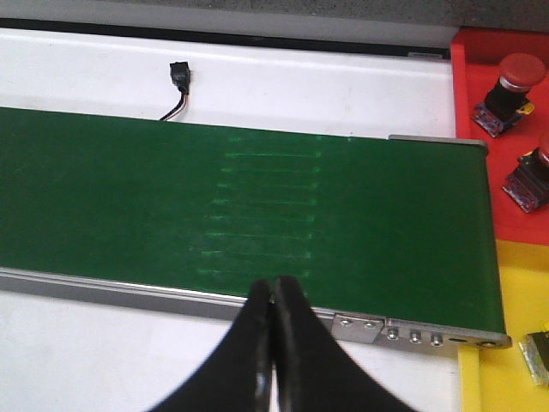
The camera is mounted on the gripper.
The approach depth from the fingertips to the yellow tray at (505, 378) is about 154 mm.
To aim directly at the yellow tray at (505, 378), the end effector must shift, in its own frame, down.
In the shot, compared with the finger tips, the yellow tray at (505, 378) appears lower.
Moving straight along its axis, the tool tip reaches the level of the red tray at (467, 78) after 383 mm.
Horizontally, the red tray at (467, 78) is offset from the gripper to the right.
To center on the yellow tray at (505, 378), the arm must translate right.
